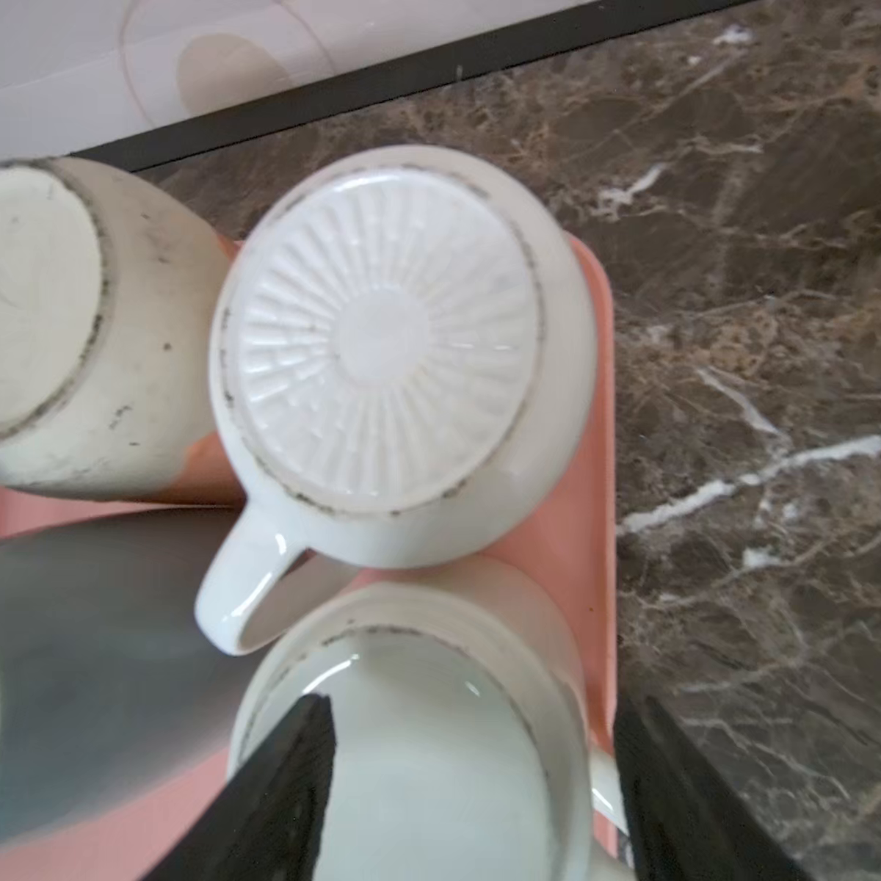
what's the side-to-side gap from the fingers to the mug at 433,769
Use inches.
left 0.3 inches
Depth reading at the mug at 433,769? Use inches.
3.9 inches
